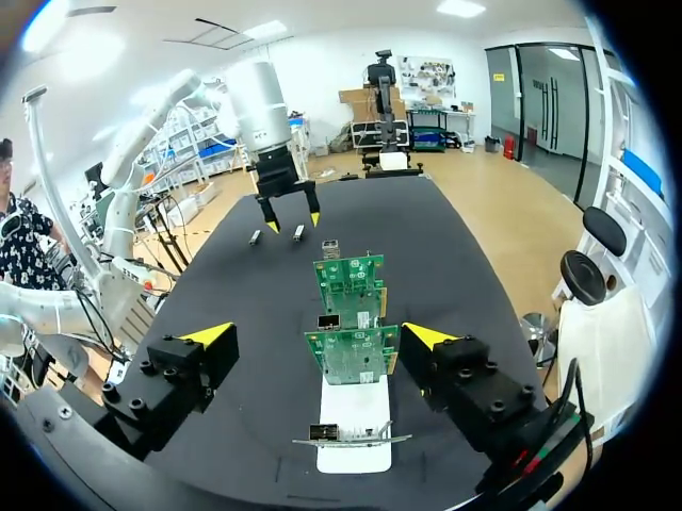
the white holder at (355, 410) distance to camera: 0.20 m
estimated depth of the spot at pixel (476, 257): 0.36 m
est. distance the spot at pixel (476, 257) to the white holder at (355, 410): 0.34 m
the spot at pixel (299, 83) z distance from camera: 2.87 m
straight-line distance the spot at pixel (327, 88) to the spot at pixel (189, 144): 3.05 m
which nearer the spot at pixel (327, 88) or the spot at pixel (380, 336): the spot at pixel (380, 336)
